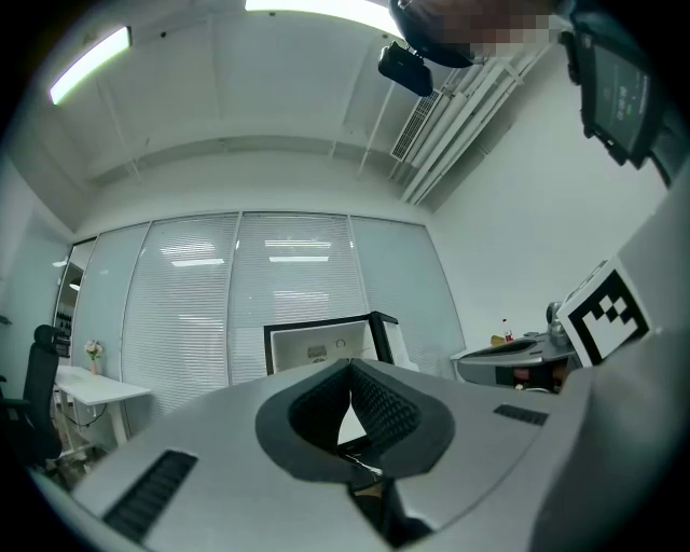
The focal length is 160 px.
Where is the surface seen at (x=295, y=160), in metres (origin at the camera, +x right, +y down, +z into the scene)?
(-0.701, -1.578, 1.897)

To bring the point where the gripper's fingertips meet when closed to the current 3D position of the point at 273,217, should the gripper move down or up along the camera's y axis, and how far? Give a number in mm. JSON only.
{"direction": "up", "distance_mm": 627}

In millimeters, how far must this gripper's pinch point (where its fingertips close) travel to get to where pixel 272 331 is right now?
504

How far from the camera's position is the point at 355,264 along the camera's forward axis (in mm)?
1520

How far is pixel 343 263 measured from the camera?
4.880 feet

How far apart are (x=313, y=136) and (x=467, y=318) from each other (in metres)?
2.932

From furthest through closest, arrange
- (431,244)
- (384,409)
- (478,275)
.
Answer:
(431,244) → (478,275) → (384,409)

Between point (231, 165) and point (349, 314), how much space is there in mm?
2324

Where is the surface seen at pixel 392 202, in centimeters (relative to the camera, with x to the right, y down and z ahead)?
(62.3, -99.7, 206.0)

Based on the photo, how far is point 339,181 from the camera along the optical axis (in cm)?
192.6

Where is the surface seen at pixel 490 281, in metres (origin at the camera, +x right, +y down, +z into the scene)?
(1.551, 0.074, 1.431)

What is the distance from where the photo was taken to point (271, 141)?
176.6cm

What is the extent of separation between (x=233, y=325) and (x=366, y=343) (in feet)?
3.238

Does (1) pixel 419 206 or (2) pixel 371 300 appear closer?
(2) pixel 371 300

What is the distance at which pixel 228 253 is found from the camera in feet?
3.948

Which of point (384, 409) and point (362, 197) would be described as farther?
point (362, 197)

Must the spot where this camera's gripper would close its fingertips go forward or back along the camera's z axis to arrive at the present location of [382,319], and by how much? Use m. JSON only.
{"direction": "forward", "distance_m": 0.548}

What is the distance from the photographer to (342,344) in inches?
30.89

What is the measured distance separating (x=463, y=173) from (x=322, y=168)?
187.5 centimetres

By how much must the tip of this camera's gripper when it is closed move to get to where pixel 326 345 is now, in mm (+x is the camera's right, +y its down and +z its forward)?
(-111, 293, 646)

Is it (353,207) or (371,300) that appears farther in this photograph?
(353,207)

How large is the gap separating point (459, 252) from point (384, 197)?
47.98 inches

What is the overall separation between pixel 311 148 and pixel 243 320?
7.845ft

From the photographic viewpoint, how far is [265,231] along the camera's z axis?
1.394 meters

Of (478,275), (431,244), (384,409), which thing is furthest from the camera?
(431,244)

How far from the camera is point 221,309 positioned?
40.58 inches

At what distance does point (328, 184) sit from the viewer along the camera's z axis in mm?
1851
